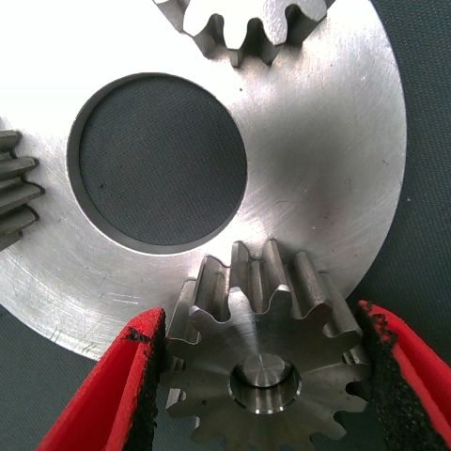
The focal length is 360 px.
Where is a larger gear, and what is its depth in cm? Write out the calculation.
Location: (266, 349)
Endpoints: (168, 343), (362, 348)
Apparent span = sqrt((362 - 168)^2 + (348 - 343)^2) = 194 px
True span ≈ 4.5 cm
Depth = focal length * true span / apparent span = 360 * 4.5 / 194 = 8.4 cm
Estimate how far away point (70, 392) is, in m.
0.13
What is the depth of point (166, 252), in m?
0.11
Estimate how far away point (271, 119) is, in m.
0.10
